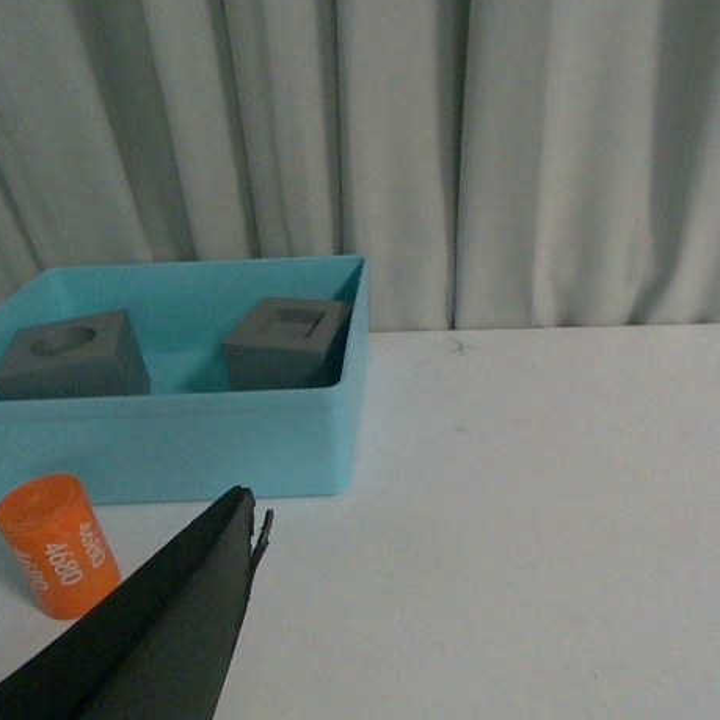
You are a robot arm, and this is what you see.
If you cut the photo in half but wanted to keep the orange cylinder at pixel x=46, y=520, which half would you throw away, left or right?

right

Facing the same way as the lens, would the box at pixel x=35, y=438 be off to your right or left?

left

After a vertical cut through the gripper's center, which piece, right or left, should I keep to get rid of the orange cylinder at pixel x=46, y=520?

right

